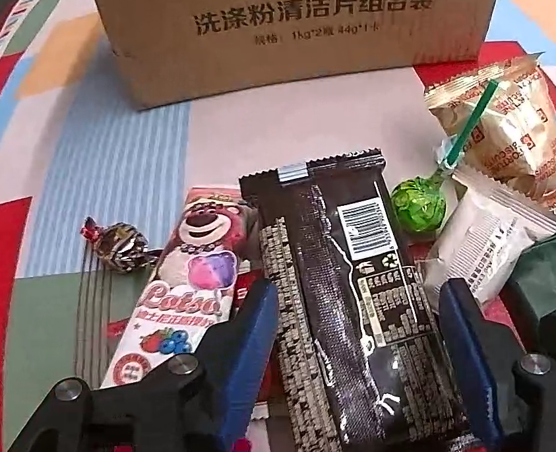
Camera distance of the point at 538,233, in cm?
13.7 centimeters

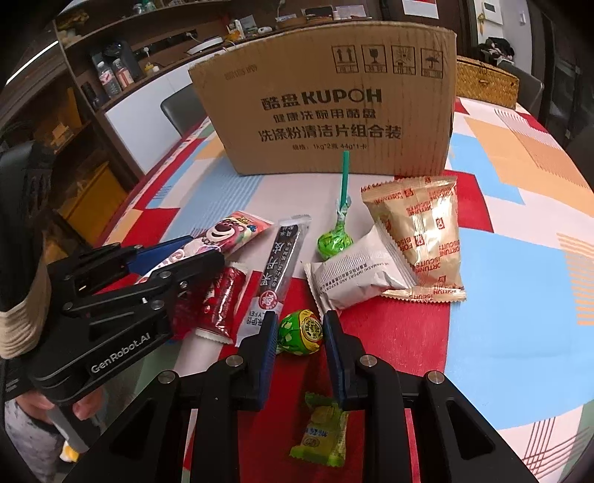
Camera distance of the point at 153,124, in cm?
77.2 centimeters

